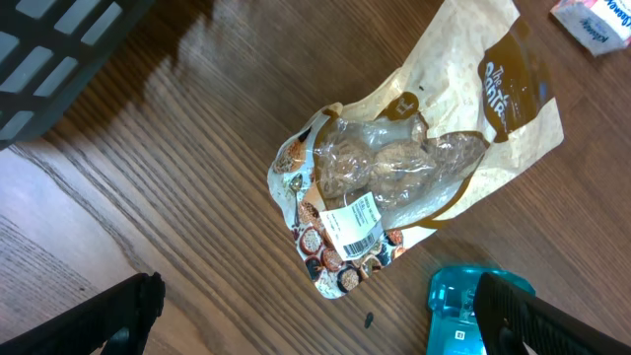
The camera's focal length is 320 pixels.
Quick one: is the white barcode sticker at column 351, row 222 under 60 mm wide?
Yes

